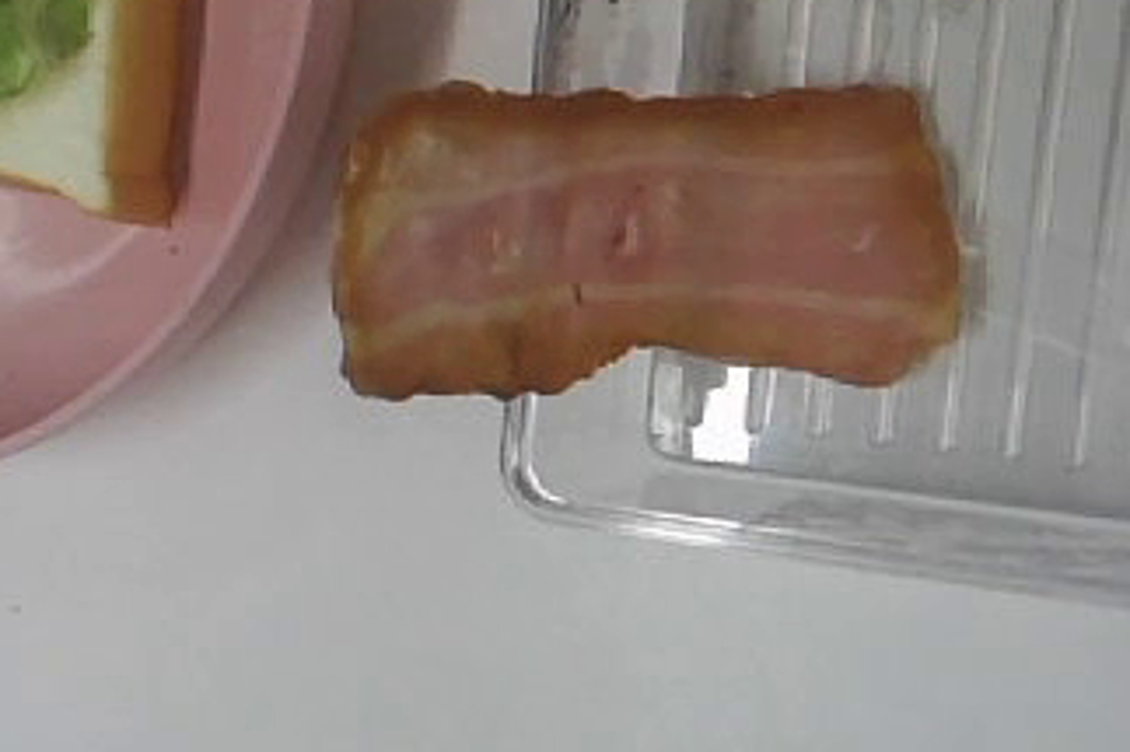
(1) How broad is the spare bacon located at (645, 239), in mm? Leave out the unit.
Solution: 41
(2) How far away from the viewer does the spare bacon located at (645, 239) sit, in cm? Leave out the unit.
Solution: 28.8
